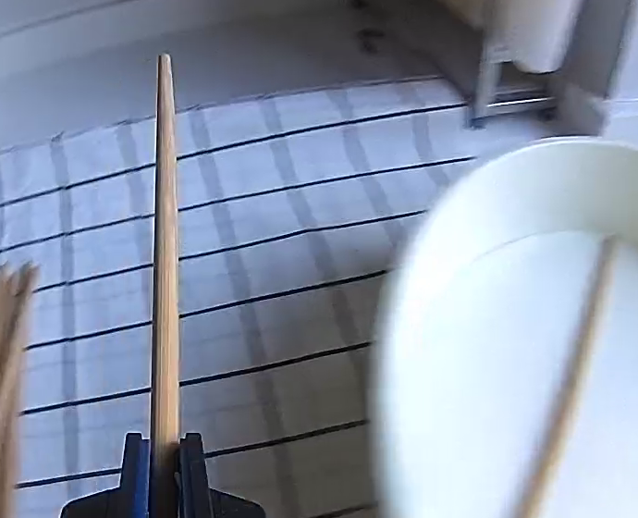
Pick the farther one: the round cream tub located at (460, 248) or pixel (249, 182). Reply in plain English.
Of the round cream tub located at (460, 248) and pixel (249, 182), the one farther from the camera is pixel (249, 182).
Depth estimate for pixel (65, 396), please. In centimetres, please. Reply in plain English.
Pixel (65, 396) lies at roughly 25.2 centimetres from the camera.
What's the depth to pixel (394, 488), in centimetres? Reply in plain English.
Pixel (394, 488) sits 15.4 centimetres from the camera.
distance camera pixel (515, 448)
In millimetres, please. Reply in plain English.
Pixel (515, 448) lies at roughly 223 millimetres from the camera.
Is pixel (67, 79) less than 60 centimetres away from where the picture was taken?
Yes
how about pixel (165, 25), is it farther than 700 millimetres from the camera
No
